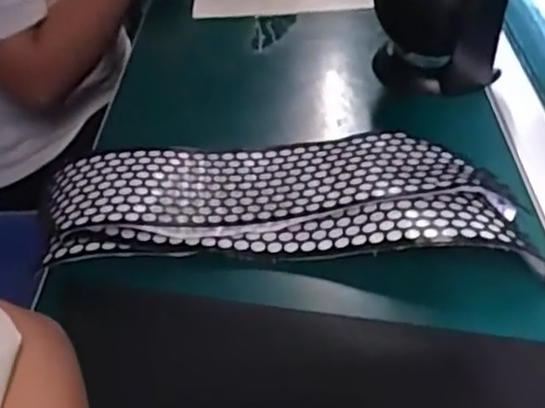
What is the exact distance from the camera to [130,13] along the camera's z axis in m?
0.920

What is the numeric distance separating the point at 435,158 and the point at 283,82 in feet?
0.794

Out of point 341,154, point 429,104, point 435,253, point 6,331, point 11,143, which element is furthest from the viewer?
point 11,143

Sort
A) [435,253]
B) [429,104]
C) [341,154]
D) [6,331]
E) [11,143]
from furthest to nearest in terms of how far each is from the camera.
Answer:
[11,143], [429,104], [341,154], [435,253], [6,331]

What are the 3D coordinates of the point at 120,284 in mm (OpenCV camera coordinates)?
(-104, 55, 443)

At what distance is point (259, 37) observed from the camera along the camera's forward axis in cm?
69.4

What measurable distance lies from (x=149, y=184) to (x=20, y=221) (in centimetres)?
34.7

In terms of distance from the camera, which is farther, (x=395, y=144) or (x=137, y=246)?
(x=395, y=144)

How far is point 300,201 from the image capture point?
0.470m

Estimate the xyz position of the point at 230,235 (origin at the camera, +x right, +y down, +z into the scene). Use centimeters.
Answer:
(-2.9, 2.2, 45.7)

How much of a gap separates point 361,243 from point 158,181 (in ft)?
0.515

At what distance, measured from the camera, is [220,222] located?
1.510 ft

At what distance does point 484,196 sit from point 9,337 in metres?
0.321

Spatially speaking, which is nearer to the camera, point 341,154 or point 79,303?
point 79,303

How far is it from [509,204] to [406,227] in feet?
0.269

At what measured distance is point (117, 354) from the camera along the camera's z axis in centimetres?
48.2

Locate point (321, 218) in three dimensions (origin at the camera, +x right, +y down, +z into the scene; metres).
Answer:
(0.034, 0.010, 0.458)

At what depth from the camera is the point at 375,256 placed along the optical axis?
0.429 meters

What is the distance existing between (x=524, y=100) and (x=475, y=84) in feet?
0.196

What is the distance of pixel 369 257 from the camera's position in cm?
43.1

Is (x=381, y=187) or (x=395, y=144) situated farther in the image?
(x=395, y=144)

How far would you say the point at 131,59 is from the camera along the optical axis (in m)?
0.987

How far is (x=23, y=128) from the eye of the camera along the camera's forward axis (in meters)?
0.824
